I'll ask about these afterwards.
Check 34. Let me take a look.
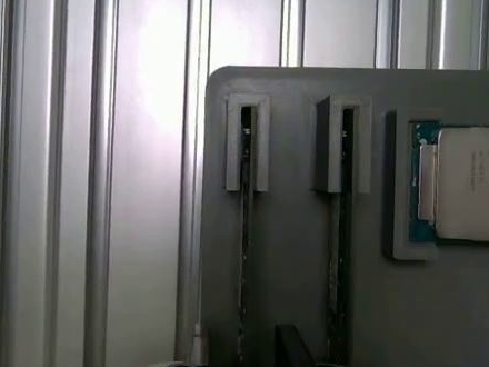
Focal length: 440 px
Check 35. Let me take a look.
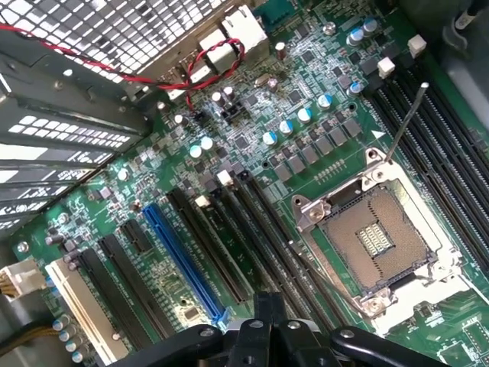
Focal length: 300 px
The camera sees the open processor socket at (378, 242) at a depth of 8 inches.
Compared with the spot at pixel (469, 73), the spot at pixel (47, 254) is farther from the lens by 2 inches.
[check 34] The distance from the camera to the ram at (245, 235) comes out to 7 inches.
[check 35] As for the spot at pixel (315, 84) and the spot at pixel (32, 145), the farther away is the spot at pixel (315, 84).
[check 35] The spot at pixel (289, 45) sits 8 inches from the camera.
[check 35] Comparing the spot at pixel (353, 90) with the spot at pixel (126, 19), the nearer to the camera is the spot at pixel (126, 19).
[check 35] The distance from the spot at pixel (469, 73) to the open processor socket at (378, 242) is 4 inches.
